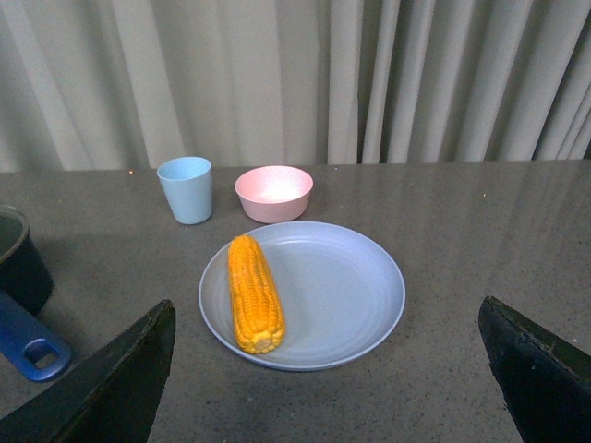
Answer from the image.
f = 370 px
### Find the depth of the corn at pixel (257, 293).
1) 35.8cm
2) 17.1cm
1

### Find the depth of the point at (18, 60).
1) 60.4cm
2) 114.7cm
1

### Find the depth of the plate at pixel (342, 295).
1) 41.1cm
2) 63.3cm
1

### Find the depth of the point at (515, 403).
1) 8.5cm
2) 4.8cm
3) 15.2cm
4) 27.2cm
1

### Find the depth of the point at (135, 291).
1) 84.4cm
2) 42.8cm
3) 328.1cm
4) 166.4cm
2

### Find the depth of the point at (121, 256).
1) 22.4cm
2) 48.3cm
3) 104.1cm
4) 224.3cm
2

